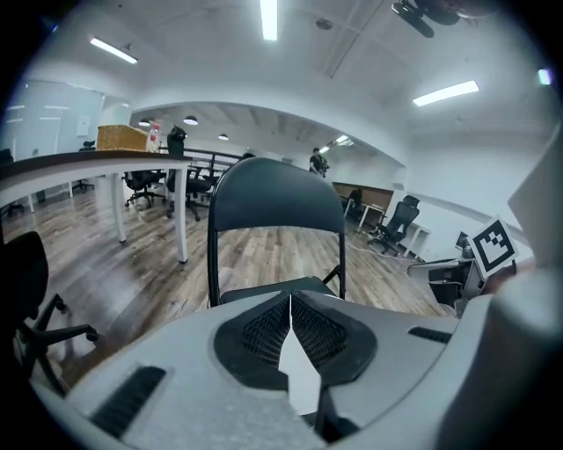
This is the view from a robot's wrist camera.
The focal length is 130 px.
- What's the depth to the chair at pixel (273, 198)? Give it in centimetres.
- Close to 32.4 cm.
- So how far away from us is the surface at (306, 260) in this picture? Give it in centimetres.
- I'd say 133.7 cm.
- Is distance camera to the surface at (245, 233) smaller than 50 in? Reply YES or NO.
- NO.
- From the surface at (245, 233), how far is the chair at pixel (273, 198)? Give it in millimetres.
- About 1311 mm apart.
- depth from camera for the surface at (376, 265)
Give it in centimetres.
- Depth: 159.1 cm.
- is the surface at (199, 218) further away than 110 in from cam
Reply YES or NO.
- NO.
